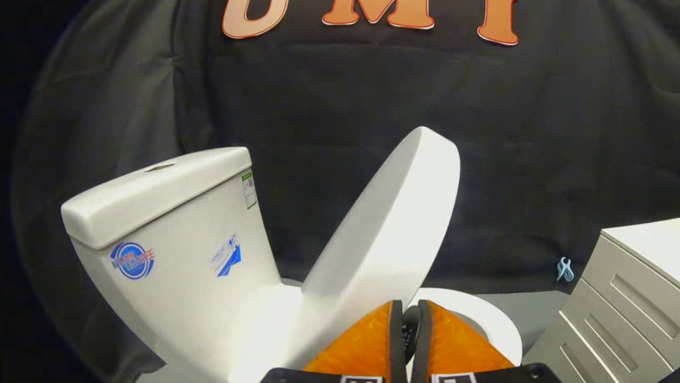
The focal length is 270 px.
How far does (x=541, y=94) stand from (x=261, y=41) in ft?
3.71

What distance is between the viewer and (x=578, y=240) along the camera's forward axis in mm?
918

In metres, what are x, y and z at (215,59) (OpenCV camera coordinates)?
(-0.582, -0.633, 0.956)

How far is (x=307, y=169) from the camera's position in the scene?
1041mm

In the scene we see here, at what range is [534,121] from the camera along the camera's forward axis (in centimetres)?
81.2

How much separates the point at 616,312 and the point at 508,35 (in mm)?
1082

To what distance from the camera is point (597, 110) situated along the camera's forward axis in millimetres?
709

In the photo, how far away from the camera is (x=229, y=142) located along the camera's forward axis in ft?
3.54

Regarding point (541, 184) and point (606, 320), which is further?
point (541, 184)

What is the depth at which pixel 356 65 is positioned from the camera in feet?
2.86

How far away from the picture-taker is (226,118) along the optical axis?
3.422 feet

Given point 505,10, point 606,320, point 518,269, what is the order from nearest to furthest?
point 606,320
point 505,10
point 518,269

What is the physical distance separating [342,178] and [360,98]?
346 millimetres

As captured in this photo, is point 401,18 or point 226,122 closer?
point 401,18

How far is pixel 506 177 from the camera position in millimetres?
909

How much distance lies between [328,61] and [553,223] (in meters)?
1.22

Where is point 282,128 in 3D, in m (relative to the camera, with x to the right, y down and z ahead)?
(-0.227, -0.272, 1.002)

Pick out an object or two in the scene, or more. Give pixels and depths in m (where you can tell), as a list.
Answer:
- seat [487,319]
- tank [168,240]
- toilet lid [388,228]
- drawer cabinet [640,307]
- black cloth wall [599,133]: 0.740 m
